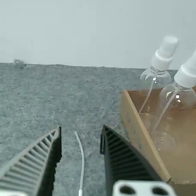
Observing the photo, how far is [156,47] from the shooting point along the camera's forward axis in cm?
55.2

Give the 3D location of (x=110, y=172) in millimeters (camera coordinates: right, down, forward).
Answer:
(6, 35, 92)

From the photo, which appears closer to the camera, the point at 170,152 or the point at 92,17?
the point at 170,152

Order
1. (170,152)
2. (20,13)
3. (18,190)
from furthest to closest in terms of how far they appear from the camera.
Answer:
(20,13)
(170,152)
(18,190)

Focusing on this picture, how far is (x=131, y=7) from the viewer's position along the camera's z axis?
1.581 feet

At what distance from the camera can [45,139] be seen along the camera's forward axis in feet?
0.366

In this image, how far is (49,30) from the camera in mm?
516

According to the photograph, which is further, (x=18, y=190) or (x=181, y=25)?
(x=181, y=25)

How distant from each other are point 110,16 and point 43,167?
0.472 metres

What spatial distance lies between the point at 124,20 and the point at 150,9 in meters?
0.065

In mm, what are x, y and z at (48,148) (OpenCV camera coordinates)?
(-27, 28, 104)

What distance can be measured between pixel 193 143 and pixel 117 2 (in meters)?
0.353

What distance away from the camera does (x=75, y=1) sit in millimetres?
467

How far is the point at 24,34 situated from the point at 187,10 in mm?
421

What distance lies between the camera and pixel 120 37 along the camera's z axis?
0.531 metres

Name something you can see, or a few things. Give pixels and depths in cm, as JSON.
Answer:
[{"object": "pale wall", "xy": [74, 25], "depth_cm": 50.5}]

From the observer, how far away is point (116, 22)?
0.503 metres

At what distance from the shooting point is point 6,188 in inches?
3.01
